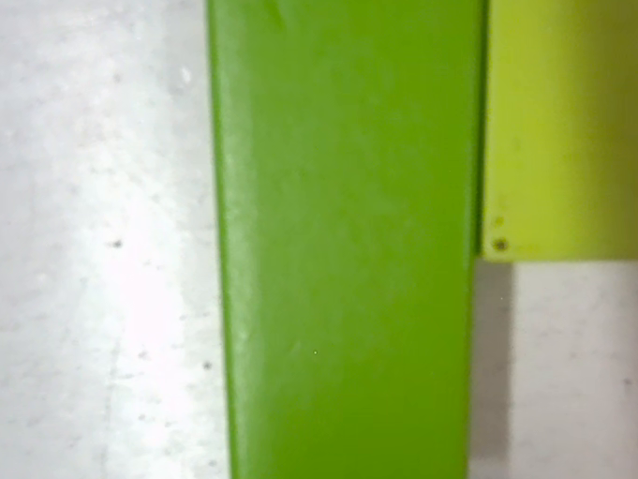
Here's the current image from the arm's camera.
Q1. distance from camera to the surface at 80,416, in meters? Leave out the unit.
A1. 0.09

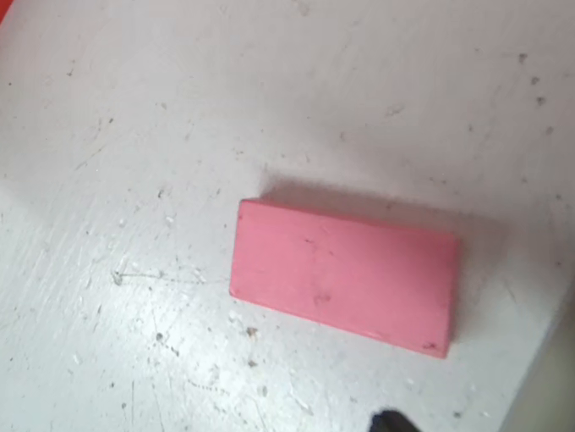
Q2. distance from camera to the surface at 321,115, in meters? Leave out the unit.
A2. 0.19

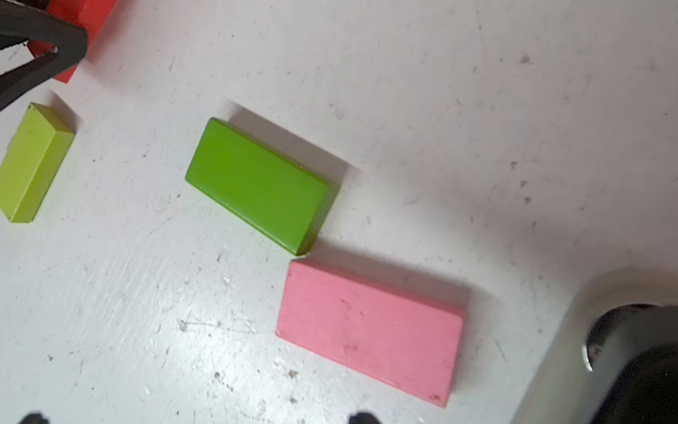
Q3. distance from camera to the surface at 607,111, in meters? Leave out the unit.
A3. 0.18

